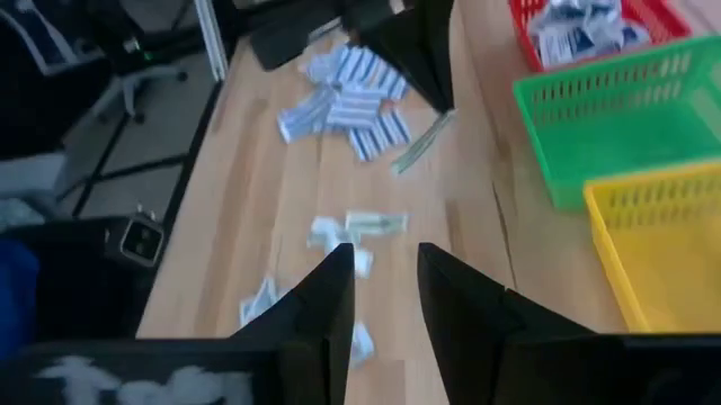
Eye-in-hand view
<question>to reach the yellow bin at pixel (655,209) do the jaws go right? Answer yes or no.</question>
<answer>Yes.</answer>
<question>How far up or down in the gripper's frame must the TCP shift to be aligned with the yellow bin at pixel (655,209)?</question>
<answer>Shift 0.039 meters down.</answer>
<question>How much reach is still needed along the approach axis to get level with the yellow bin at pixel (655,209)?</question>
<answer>0.138 meters more.</answer>
